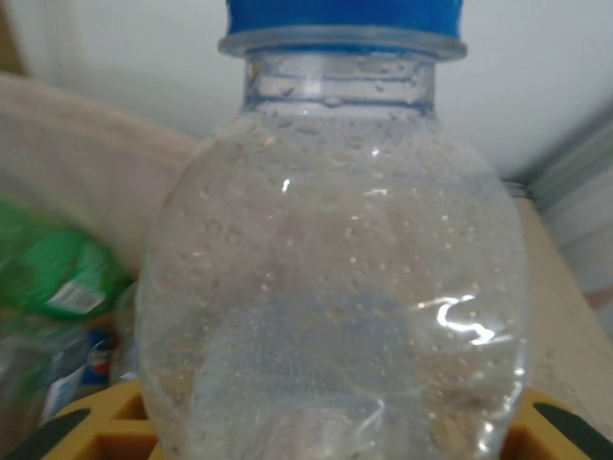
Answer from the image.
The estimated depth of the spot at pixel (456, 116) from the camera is 68.3 centimeters.
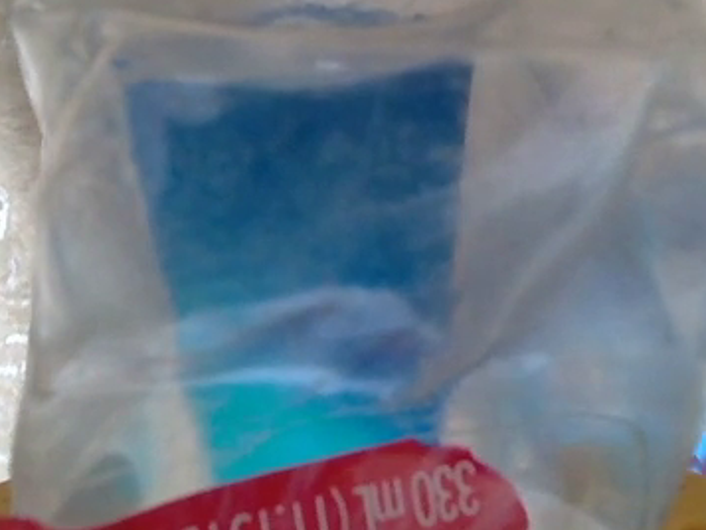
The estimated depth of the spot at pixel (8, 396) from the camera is 13.3 centimeters.
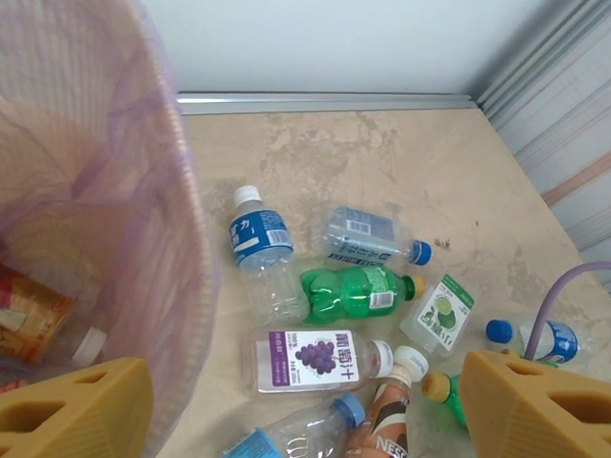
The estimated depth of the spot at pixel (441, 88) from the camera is 90.1 centimeters.
